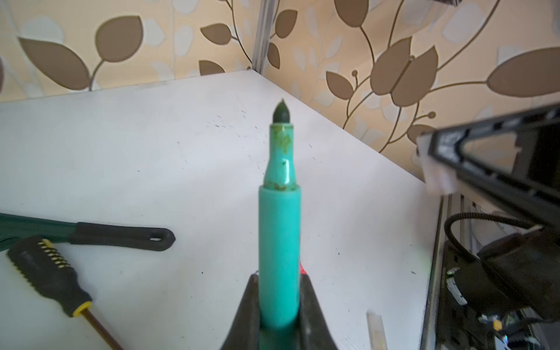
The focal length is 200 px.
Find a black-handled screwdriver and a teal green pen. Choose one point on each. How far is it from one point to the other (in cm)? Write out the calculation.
Black-handled screwdriver: at (47, 271), depth ~ 18.3 cm
Teal green pen: at (281, 191), depth ~ 6.0 cm
Difference across the image ~ 23.3 cm
Depth difference = 18.3 - 6.0 = 12.3 cm
Distance = sqrt(difference across the image**2 + depth difference**2) = sqrt(23.3**2 + 12.3**2) = 26.3 cm
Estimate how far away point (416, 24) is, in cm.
45.5
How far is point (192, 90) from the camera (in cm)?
51.5
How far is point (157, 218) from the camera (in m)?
0.268
